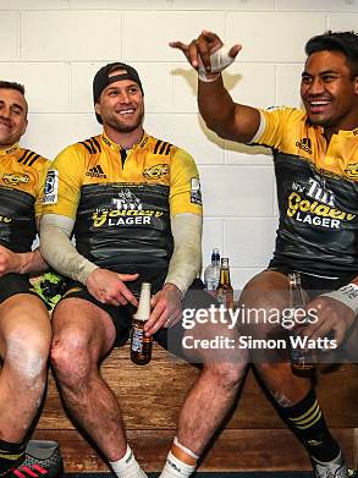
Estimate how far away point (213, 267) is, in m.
3.018
